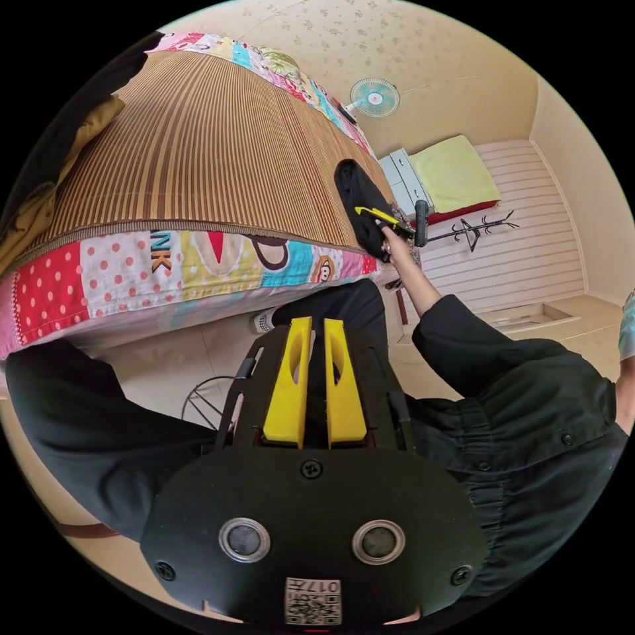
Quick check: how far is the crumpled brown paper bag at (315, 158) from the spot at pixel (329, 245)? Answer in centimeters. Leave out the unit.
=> no crumpled brown paper bag in view
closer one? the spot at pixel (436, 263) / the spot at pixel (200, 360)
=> spot at pixel (200, 360)
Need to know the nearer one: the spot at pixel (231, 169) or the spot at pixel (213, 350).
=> spot at pixel (231, 169)
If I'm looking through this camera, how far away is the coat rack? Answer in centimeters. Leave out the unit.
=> 213.1
